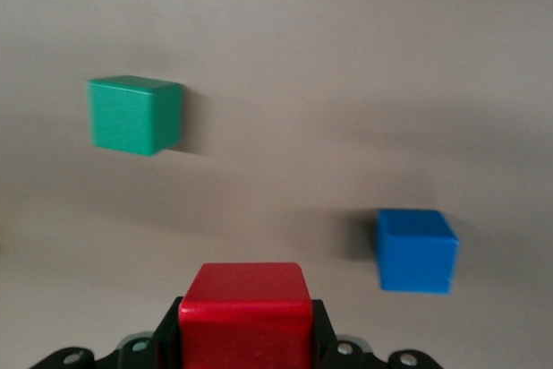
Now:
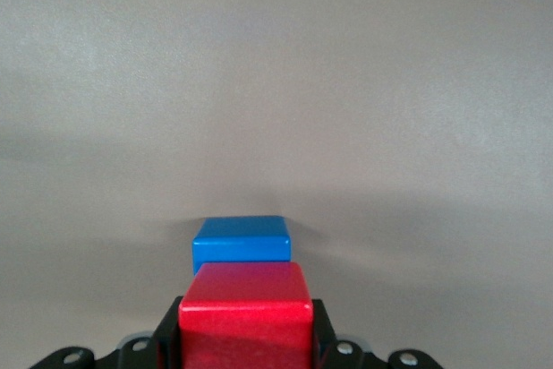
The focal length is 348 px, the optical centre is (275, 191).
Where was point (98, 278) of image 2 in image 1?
[300, 246]
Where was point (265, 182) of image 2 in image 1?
[432, 186]
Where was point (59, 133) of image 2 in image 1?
[280, 148]
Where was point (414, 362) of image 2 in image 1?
on the gripper
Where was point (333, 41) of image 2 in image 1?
[508, 75]
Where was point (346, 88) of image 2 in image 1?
[514, 114]
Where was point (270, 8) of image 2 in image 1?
[455, 49]
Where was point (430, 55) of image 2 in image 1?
out of view
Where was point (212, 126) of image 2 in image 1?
[395, 144]
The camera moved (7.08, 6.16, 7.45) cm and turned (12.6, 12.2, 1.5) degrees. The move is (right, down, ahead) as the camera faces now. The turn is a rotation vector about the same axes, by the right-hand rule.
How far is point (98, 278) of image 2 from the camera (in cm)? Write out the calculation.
Match in image 1: (300, 246)
Lens distortion: small
Corrected for the turn = (300, 246) rotated by (-12.6, -12.2, -1.5) degrees = (227, 330)
Parallax in x = 227 - 98 = 129 px
Pixels from centre = 227 - 275 = -48 px
Depth = (focal length · move right - pixels from centre · move ahead) / parallax = (348 · 7.08 - (-48) · 7.45) / 129 = (2463.84 - (-357.6)) / 129 = 2821.44 / 129 = 21.9 cm
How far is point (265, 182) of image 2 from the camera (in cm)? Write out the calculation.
Match in image 1: (432, 186)
Lens distortion: small
Corrected for the turn = (432, 186) rotated by (-12.6, -12.2, -1.5) degrees = (352, 258)
Parallax in x = 352 - 265 = 87 px
Pixels from centre = 352 - 275 = 77 px
Depth = (focal length · move right - pixels from centre · move ahead) / parallax = (348 · 7.08 - 77 · 7.45) / 87 = (2463.84 - 573.65) / 87 = 1890.19 / 87 = 21.7 cm
